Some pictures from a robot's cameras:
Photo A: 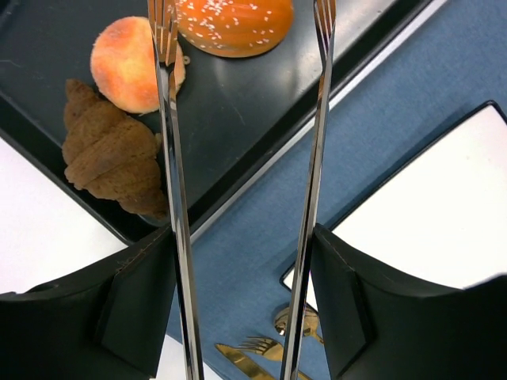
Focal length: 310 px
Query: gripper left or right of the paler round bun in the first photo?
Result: right
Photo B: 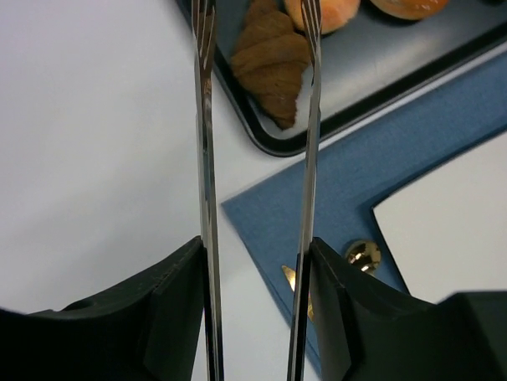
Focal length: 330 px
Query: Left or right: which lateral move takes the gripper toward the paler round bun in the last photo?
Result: right
